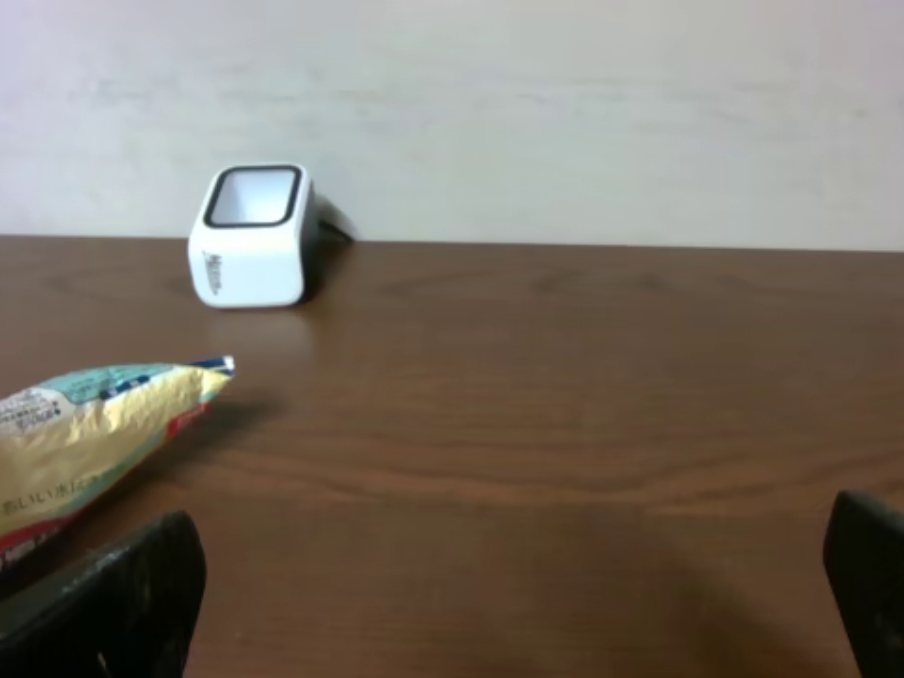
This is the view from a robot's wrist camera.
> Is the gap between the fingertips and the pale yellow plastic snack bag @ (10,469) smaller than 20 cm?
no
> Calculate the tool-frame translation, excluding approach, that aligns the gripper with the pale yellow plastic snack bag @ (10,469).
left: 20.4 cm / down: 8.3 cm
